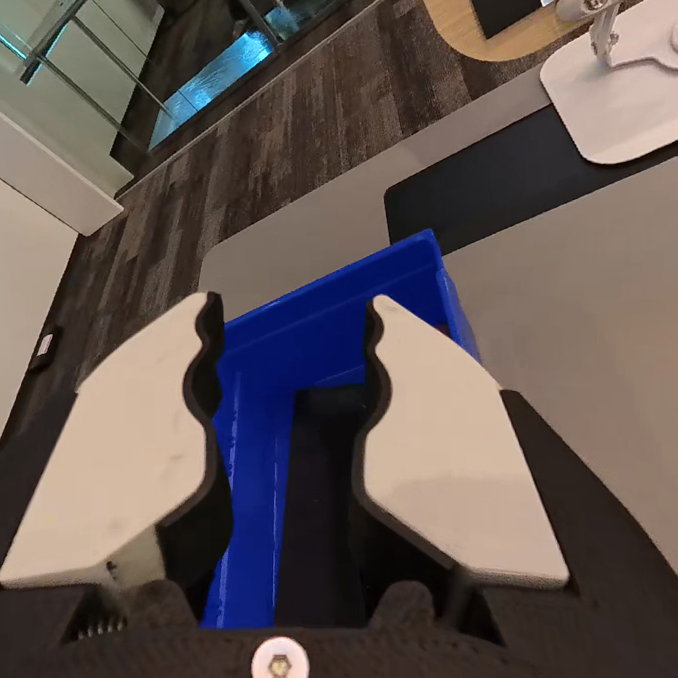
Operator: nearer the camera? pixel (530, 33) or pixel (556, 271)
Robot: Comparing pixel (530, 33) with pixel (556, 271), the nearer to the camera is pixel (530, 33).
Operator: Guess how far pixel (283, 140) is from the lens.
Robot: In camera coordinates, pixel (283, 140) has a depth of 225.6 centimetres.
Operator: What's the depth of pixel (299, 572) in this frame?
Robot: The depth of pixel (299, 572) is 35.4 centimetres.
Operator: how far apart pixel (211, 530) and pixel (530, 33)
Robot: The distance from pixel (211, 530) to pixel (530, 33) is 33.2 centimetres.
